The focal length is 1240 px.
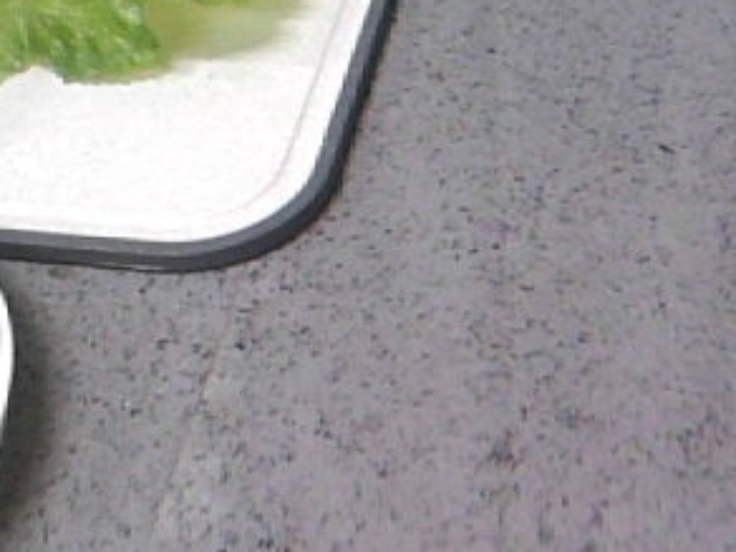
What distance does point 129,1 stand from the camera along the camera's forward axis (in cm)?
43.0

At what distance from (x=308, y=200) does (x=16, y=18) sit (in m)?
0.13

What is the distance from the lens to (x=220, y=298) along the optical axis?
37.2 cm

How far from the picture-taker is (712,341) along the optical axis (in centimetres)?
34.4

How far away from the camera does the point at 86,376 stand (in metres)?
0.35

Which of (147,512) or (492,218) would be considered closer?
(147,512)

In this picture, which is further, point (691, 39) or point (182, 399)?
point (691, 39)

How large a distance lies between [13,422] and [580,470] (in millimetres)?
152

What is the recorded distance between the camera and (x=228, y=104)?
0.43 meters

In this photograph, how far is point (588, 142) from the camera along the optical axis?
1.343ft

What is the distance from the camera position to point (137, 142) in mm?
415

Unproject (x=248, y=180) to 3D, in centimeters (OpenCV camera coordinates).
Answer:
(-3.7, -3.0, 39.7)

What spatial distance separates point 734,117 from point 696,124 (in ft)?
0.04

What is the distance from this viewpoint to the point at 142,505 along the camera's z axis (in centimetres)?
32.3

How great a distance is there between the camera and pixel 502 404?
0.34 metres

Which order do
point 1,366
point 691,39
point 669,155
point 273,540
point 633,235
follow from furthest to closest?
point 691,39, point 669,155, point 633,235, point 1,366, point 273,540

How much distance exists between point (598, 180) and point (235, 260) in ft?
0.39

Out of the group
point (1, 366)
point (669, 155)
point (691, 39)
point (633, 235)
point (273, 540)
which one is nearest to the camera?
point (273, 540)

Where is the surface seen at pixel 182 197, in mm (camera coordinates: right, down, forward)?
(-56, -24, 394)

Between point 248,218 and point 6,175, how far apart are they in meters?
0.08

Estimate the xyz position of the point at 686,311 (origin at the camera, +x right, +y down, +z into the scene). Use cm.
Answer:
(9.2, 1.0, 35.3)

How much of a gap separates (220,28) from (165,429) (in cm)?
17.6

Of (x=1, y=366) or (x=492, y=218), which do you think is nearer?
(x=1, y=366)
